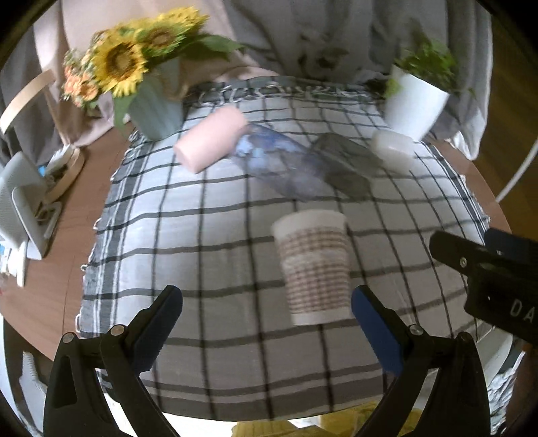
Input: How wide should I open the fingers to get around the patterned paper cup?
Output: 60 millimeters.
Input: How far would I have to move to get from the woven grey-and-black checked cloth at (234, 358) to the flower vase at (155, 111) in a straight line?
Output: 402 millimeters.
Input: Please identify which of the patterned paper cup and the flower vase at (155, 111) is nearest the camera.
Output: The patterned paper cup.
